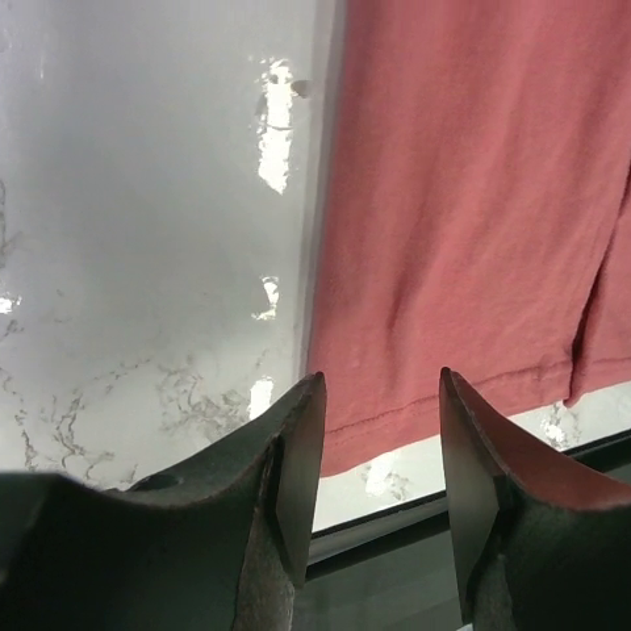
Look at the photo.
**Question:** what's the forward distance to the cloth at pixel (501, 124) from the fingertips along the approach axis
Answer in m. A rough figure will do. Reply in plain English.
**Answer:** Only counting the approach direction, the cloth at pixel (501, 124) is forward of the fingertip plane by 0.07 metres.

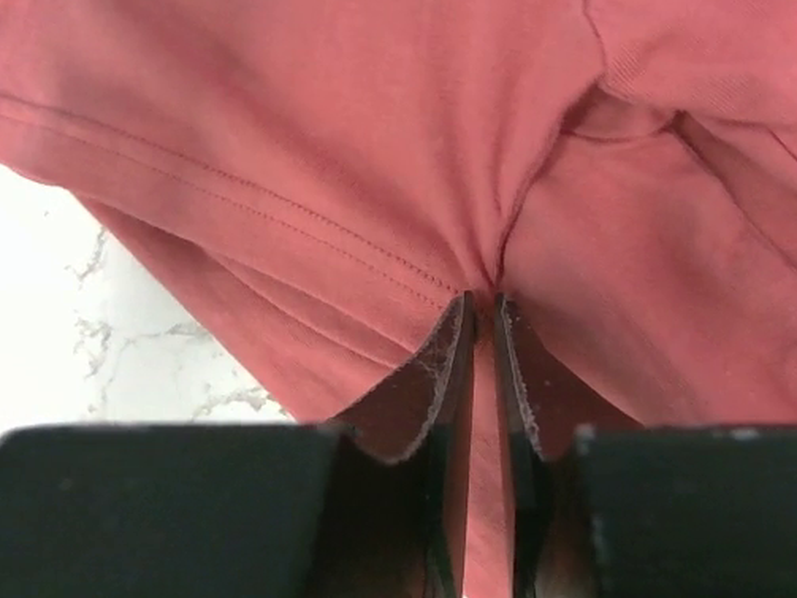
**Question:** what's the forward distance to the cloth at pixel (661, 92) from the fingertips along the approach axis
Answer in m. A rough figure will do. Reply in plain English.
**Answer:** Only counting the approach direction, the cloth at pixel (661, 92) is forward of the fingertip plane by 0.02 metres.

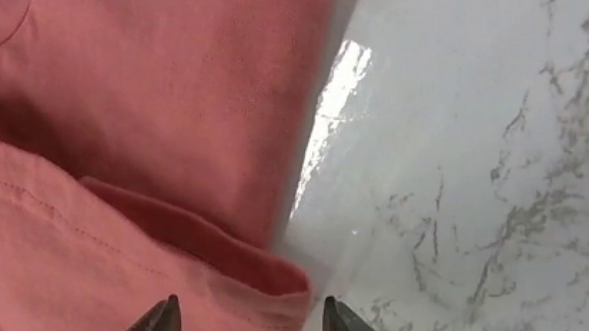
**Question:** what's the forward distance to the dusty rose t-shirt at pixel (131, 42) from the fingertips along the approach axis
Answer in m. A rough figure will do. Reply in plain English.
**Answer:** Only counting the approach direction, the dusty rose t-shirt at pixel (131, 42) is forward of the fingertip plane by 0.07 metres.

